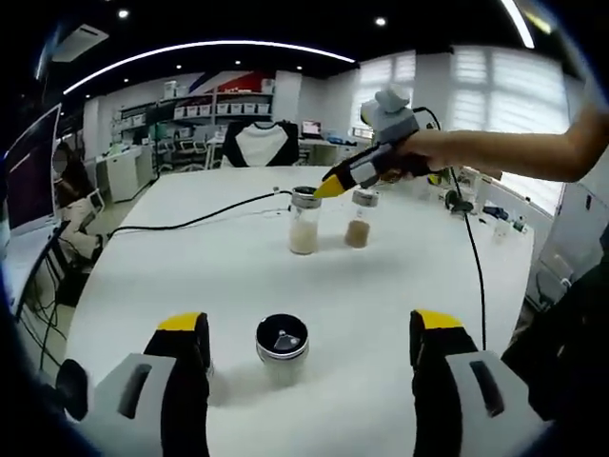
### Tell me how far into the scene the spot at 170,370 sits, measured from the camera. Reply in plain English.
It's about 0.05m away.

### Camera distance of the spot at 352,226? Reply in plain English.
0.43m from the camera.

### 3.1m — is the spot at 288,96 closer than that to the camera?
No.

### I wonder if the spot at 209,162 is further away from the camera than the spot at 348,232.
Yes.

### What's the camera depth reading for the spot at 287,97? Reply in plain English.
It's 4.24m away.

